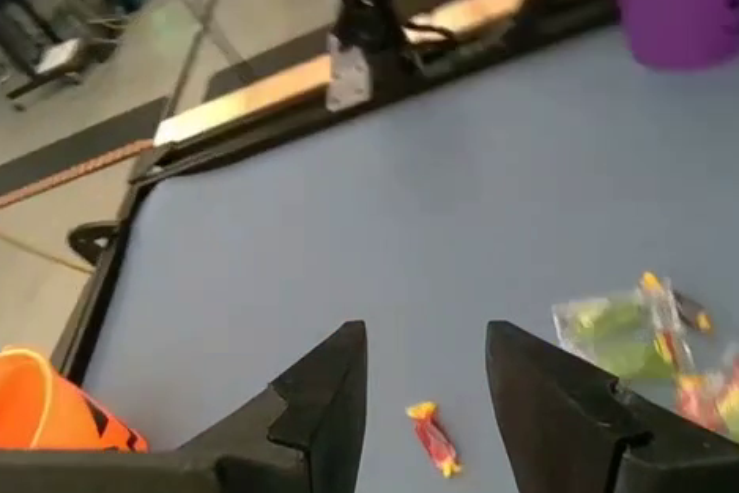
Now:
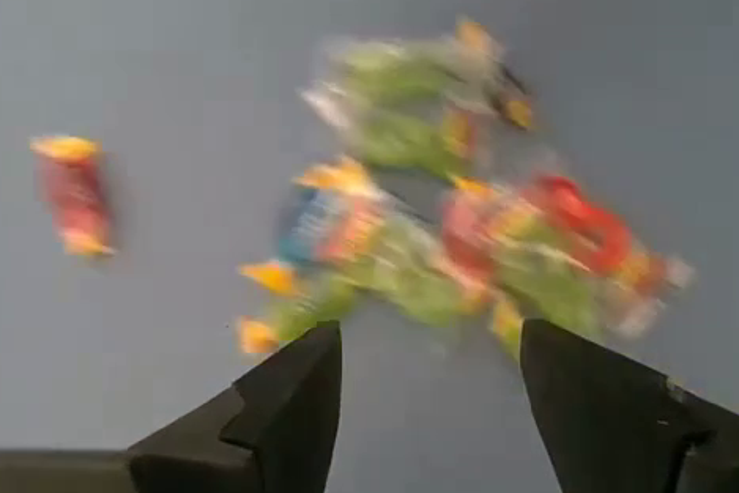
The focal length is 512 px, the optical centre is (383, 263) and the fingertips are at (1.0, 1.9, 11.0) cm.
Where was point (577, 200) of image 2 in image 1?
out of view
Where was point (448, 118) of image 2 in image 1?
[655, 338]
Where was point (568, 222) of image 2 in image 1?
out of view
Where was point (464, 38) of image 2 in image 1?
[647, 284]
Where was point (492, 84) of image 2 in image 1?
[676, 308]
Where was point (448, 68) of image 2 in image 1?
[642, 305]
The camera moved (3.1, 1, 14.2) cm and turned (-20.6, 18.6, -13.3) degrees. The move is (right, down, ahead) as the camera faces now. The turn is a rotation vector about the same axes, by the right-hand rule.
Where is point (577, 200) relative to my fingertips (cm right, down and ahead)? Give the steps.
In image 1: out of view, so can't triangulate
Depth ~ 20.1 cm
Right of the camera = (x - centre x) * depth / focal length = (577 - 383) * 20.1 / 512 = 7.6 cm
Down from the camera = (y - centre y) * depth / focal length = (200 - 263) * 20.1 / 512 = -2.5 cm
Offset = (right, down, depth) - fingertips = (7.6, -2.5, 20.1) - (1.0, 1.9, 11.0) = (6.6, -4.4, 9.1) cm
Is that point where the fingertips would close? no
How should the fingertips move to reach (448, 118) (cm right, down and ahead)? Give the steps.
In image 1: (655, 338)
Lens distortion: small
With the camera's turn undone = (655, 338) rotated by (20.6, -18.6, 13.3) degrees = (466, 190)
Shift in y = 190 - 118 = 72 px
Pixels from centre = 190 - 263 = -73 px
Depth = (focal length * move down - pixels from centre * move ahead) / shift = (512 * 1 - (-73) * 14.2) / 72 = (512 - (-1036.6)) / 72 = 1548.6 / 72 = 21.5 cm
Right of the camera = (x - centre x) * depth / focal length = (448 - 383) * 21.5 / 512 = 2.7 cm
Down from the camera = (y - centre y) * depth / focal length = (118 - 263) * 21.5 / 512 = -6.1 cm
Offset = (right, down, depth) - fingertips = (2.7, -6.1, 21.5) - (1.0, 1.9, 11.0) = (1.7, -8.0, 10.5) cm
Is that point where the fingertips would close? no
